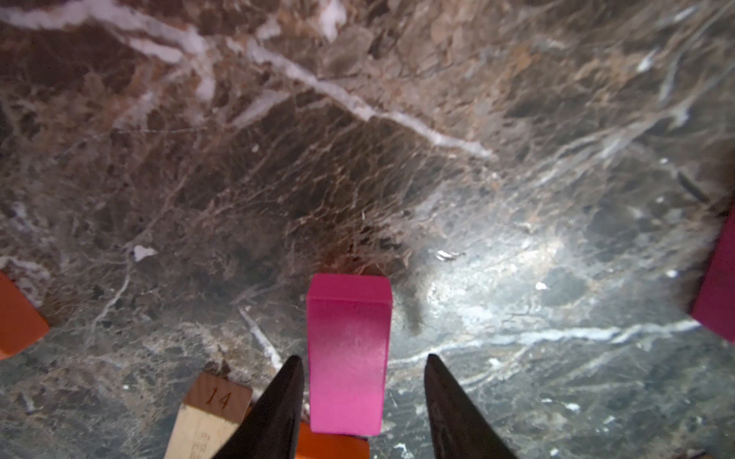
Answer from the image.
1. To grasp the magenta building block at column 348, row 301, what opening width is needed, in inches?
1.1 in.
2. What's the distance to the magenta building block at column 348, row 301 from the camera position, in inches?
3.3 in.
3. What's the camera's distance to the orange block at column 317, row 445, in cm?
11.6 cm.
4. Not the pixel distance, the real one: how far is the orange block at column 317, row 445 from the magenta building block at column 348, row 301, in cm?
7.8 cm.
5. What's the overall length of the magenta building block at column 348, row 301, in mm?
62 mm.
